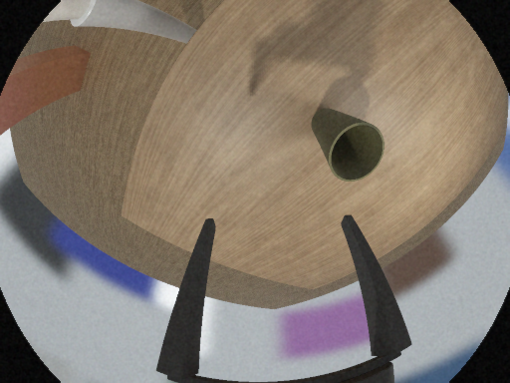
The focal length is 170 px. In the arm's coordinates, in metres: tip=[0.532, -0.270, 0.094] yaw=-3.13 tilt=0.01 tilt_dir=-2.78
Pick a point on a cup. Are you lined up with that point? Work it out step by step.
Cup: pixel (351, 146)
Going straight down, the gripper lands at: (267, 134)
Offset right in the picture ~ 0.126 m
Offset up in the picture ~ 0.008 m (as if seen from straight overhead; perspective puts the point's pixel below the landing spot)
Picture right, in the arm's axes = (cos(yaw), sin(yaw)) = (cos(-3.13), sin(-3.13)) = (-1.000, -0.012)
Picture up, in the arm's axes = (-sin(yaw), cos(yaw)) = (0.012, -1.000)
Move = offset right * picture right + offset up * picture up = 0.126 * (-1.000, -0.012) + 0.008 * (0.012, -1.000) = (-0.126, -0.010) m
Goal = tip + move = (0.532, -0.270) + (-0.126, -0.010) = (0.406, -0.280) m
Length of the move = sqrt((-0.126)**2 + (-0.010)**2) = 0.126 m
Lined up (within 0.02 m)? 0.126 >= 0.02, so no
